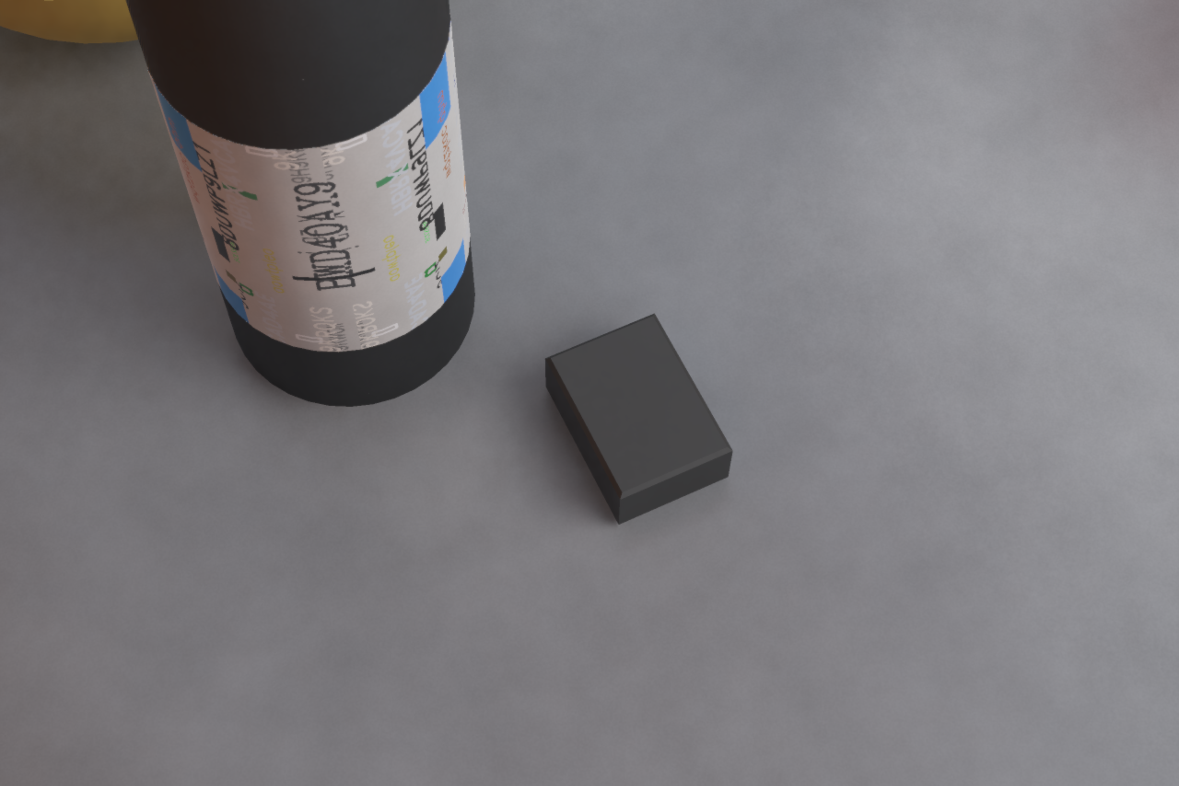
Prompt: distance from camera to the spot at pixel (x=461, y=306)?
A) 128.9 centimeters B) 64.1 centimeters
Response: B) 64.1 centimeters

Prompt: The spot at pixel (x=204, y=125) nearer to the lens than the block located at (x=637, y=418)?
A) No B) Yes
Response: B) Yes

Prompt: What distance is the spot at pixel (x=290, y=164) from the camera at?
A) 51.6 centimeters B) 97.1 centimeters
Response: A) 51.6 centimeters

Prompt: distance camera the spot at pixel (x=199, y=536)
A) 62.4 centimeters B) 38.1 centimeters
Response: A) 62.4 centimeters

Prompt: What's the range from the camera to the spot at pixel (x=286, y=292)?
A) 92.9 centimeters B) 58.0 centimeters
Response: B) 58.0 centimeters

